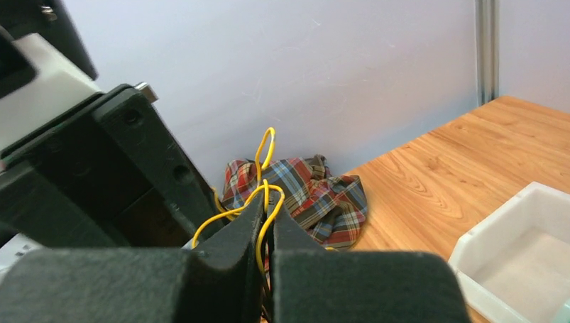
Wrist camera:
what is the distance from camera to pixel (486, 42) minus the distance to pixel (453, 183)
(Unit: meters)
0.114 metres.
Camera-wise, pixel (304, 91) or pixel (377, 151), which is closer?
Pixel (304, 91).
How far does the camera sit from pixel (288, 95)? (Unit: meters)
0.631 metres.
